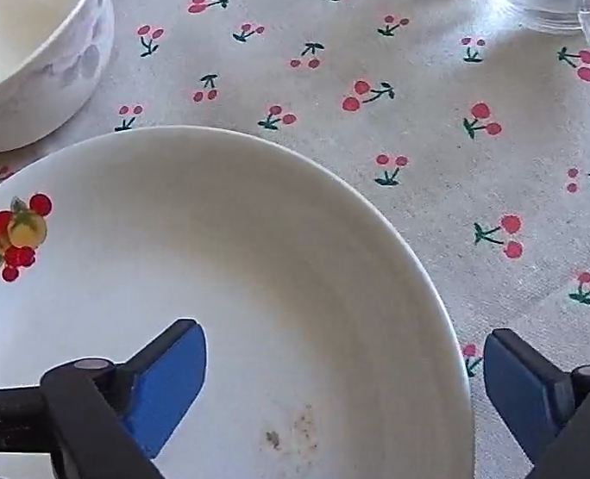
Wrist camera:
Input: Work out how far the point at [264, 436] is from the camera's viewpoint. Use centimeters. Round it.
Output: Looks like 18 cm.
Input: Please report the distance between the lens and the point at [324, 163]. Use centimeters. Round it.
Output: It's 21 cm away.
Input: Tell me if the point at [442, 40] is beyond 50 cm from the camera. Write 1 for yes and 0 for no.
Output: 0
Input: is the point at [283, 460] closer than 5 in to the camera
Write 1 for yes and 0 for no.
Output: 0
